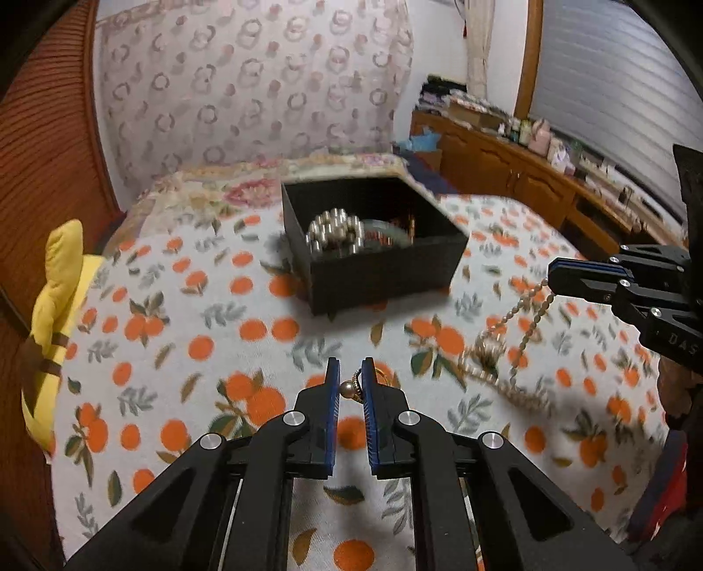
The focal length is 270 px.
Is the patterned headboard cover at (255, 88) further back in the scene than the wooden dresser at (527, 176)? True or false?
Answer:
True.
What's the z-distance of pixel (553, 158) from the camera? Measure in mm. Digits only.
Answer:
1033
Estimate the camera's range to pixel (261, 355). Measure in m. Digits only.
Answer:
0.176
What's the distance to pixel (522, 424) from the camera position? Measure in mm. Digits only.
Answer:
148
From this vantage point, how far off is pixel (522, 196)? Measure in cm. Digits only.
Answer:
122.1
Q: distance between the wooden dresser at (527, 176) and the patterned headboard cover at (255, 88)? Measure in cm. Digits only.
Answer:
182.5
